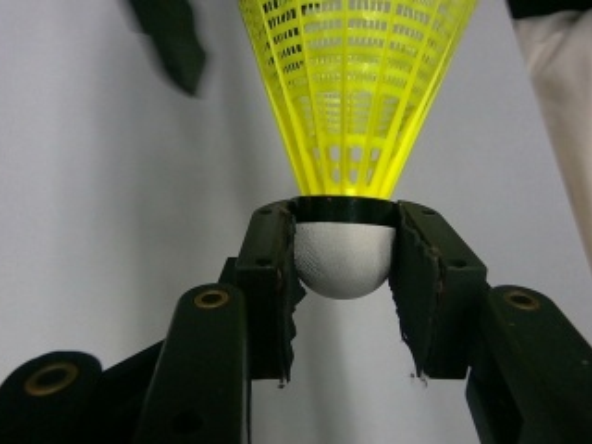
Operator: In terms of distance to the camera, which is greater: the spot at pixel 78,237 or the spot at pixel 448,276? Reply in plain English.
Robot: The farther one is the spot at pixel 78,237.
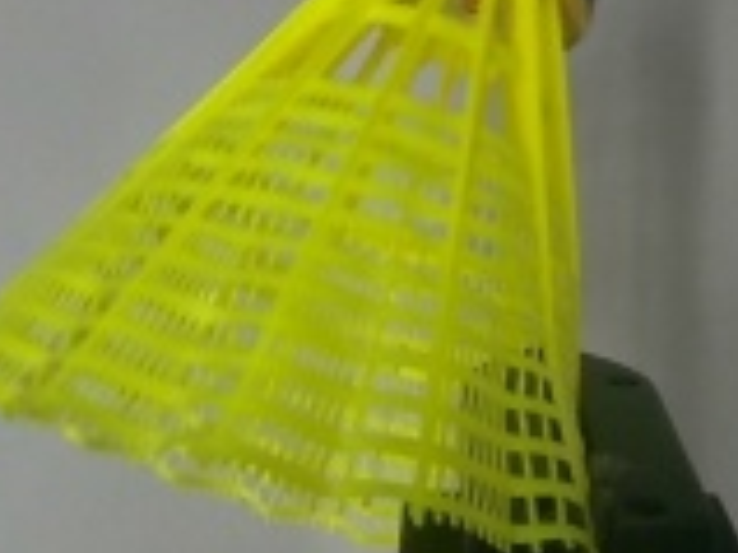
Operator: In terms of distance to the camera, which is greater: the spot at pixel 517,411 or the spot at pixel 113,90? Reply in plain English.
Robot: The farther one is the spot at pixel 113,90.
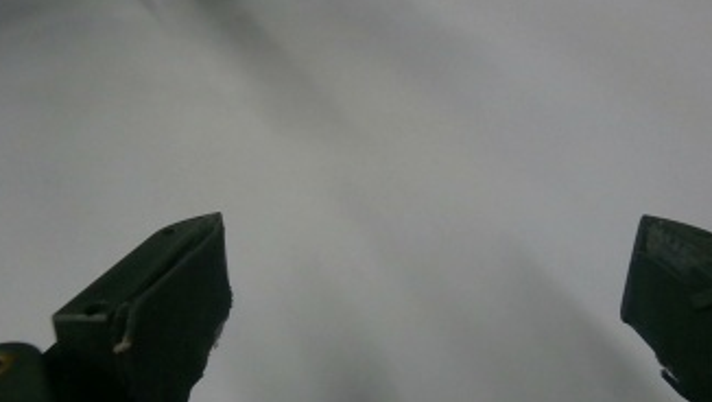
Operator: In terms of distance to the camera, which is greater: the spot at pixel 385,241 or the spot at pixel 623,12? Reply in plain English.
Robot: The farther one is the spot at pixel 623,12.
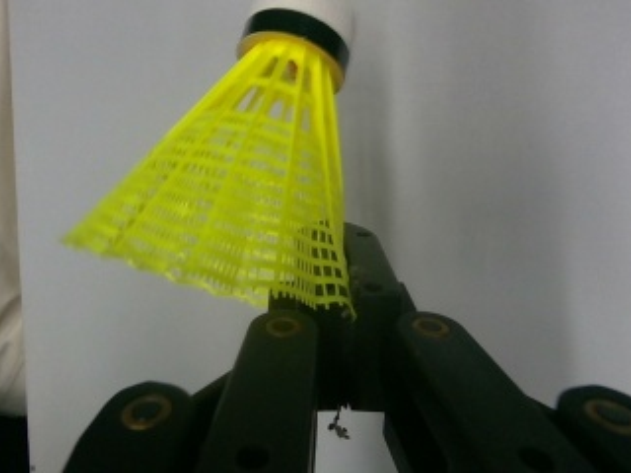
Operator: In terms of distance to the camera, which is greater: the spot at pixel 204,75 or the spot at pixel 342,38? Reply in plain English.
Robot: The farther one is the spot at pixel 204,75.
